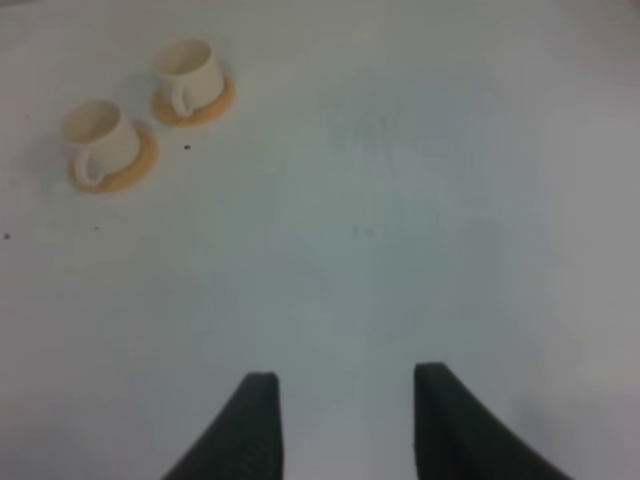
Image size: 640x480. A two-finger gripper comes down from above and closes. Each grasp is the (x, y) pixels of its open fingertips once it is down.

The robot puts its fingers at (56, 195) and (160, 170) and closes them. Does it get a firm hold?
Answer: No

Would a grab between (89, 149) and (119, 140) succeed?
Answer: No

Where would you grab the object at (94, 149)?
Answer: [[61, 166], [147, 129]]

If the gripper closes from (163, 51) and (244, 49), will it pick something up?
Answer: No

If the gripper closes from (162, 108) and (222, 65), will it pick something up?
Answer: Yes

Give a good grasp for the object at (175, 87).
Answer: [[150, 97], [234, 73]]

